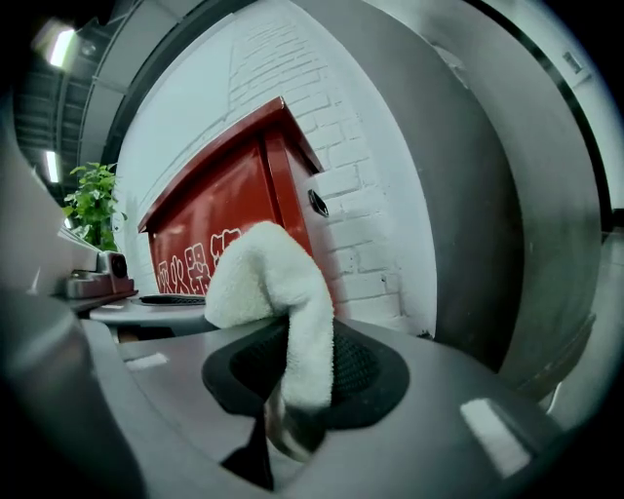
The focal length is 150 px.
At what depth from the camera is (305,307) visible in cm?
8.8

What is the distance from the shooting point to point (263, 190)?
12.0cm

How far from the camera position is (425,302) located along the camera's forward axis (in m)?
0.281

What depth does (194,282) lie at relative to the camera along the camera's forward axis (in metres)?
0.156

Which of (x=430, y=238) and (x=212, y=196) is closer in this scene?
(x=212, y=196)

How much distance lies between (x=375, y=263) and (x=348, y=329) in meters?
0.274

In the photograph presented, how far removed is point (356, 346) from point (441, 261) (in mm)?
271

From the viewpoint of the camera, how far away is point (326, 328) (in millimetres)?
86

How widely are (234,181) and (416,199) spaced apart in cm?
34.4

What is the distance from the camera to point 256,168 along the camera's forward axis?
0.121 metres

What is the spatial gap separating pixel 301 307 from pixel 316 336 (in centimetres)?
2.0

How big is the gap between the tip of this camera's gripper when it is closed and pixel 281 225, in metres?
0.071

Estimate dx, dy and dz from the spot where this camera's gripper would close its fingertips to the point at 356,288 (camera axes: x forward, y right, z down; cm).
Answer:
(23.2, 11.8, 5.5)

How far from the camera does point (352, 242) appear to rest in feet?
1.092

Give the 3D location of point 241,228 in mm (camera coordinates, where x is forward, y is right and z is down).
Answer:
(129, -64, -15)

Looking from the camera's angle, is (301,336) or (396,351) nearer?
(396,351)

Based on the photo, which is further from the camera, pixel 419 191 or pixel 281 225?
pixel 419 191

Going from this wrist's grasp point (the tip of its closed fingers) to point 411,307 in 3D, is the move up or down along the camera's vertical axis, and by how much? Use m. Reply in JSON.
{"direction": "down", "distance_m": 0.098}

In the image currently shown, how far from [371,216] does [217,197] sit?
29.6cm

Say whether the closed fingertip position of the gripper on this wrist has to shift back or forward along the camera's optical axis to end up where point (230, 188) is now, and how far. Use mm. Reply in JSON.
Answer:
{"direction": "forward", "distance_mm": 24}

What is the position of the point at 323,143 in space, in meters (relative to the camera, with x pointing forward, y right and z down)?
(0.328, 0.032, -0.253)

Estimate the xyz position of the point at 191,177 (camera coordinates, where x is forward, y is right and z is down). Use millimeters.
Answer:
(141, -144, -80)

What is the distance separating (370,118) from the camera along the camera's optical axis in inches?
11.02

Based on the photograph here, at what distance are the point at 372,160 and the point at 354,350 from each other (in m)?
0.363

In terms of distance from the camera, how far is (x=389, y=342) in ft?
0.193

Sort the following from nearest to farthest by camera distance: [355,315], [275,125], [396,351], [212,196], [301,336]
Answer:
1. [396,351]
2. [301,336]
3. [275,125]
4. [212,196]
5. [355,315]

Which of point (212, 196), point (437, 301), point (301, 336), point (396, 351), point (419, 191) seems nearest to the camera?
point (396, 351)
